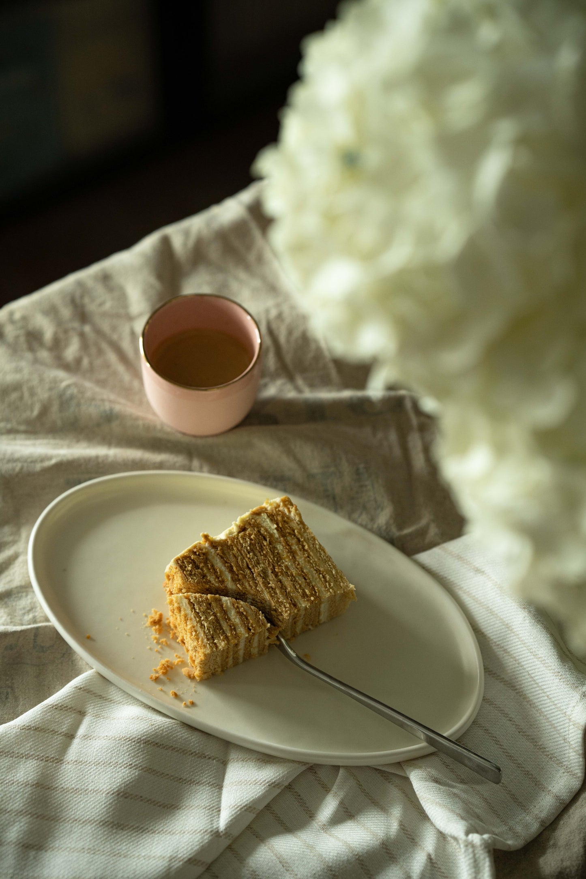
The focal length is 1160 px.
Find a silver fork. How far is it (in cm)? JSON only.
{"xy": [400, 719], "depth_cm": 61.8}
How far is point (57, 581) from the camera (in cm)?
66.1
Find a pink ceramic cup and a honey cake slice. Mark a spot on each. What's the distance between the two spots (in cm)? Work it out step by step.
Pink ceramic cup: at (200, 400), depth ≈ 67.7 cm
Honey cake slice: at (267, 569), depth ≈ 64.8 cm
Offset in the image plane ≈ 10.3 cm
Depth offset = 67.7 − 64.8 = 2.9 cm
Total distance = √(offset in the image plane² + depth offset²) = √(10.3² + 2.9²) = 10.7 cm
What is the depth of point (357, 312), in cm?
42.8
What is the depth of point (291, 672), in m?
0.641
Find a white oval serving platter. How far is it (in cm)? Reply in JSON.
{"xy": [264, 693], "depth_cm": 63.1}
